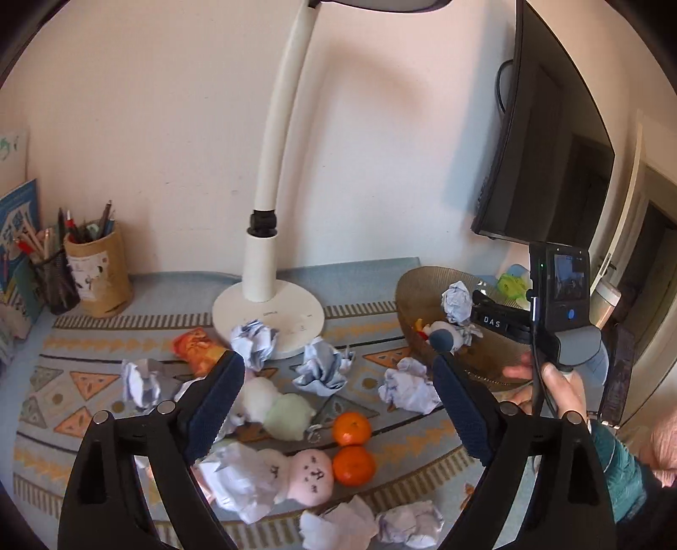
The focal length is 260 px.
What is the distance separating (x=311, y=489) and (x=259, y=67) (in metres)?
0.469

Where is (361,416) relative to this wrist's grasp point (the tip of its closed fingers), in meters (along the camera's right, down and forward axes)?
(0.025, 0.095, 0.098)

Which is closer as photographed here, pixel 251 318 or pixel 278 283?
pixel 251 318

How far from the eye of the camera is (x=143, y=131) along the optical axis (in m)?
0.237

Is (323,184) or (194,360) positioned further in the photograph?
(323,184)

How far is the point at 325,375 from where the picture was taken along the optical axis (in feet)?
0.822

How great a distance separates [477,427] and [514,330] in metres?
0.204

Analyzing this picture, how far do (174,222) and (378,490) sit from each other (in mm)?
428

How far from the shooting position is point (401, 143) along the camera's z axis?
1.251 ft

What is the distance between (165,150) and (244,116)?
0.394ft

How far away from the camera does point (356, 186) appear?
0.404m

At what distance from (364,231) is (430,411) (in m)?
0.317

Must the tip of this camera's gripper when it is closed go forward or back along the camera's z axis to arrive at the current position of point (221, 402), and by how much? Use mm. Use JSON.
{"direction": "back", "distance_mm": 48}

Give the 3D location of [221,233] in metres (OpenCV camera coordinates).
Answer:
(-0.176, -0.075, 0.370)

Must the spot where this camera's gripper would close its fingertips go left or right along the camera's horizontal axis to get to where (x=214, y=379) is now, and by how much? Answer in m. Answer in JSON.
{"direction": "left", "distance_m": 0.044}

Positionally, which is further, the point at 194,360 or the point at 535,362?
the point at 194,360

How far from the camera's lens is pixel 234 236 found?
0.379 metres

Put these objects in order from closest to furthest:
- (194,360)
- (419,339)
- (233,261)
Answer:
(194,360) < (419,339) < (233,261)

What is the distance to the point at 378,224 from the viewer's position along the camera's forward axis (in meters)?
0.460

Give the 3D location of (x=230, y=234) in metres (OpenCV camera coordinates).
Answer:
(-0.163, -0.074, 0.375)

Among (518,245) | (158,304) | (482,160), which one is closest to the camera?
(158,304)

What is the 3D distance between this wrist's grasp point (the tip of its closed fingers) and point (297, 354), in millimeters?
194

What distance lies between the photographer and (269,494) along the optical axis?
137mm

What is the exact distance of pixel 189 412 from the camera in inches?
2.57

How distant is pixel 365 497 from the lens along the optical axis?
178mm

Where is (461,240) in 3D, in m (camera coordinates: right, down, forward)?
(0.296, -0.098, 0.558)

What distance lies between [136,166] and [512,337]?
1.680 ft
